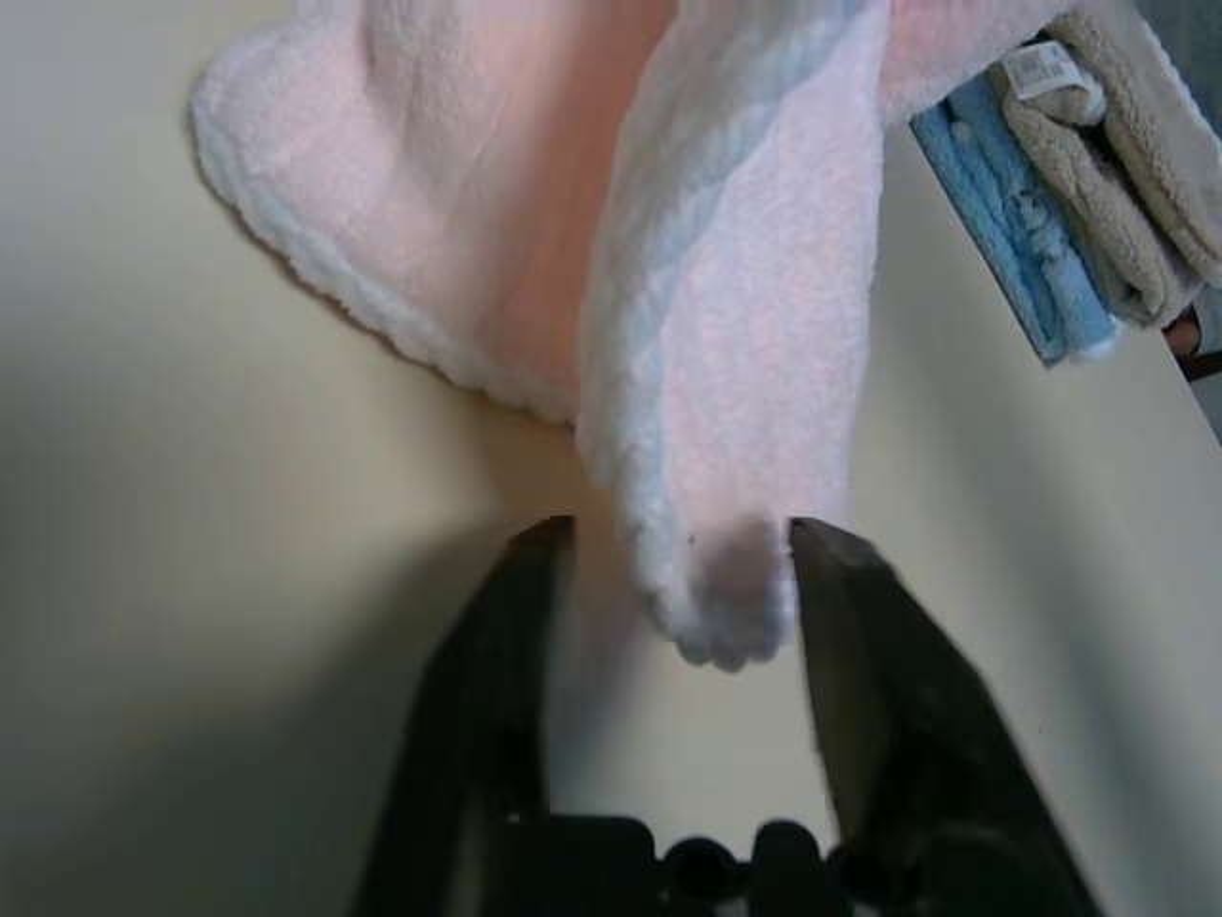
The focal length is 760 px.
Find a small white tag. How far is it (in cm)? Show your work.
Pixel: (1041, 67)
Edge pixels: (1008, 77), (1073, 62)
Size in the image = √((1073 - 1008)² + (77 - 62)²) = 67 px
True size ≈ 2.6 cm
Distance from the camera = focal length · true size / size in the image = 760 · 2.6 / 67 = 29.5 cm
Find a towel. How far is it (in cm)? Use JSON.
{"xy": [1016, 220], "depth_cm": 34.1}
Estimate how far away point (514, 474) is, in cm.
13.7
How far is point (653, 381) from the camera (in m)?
0.10
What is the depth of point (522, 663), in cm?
8.0
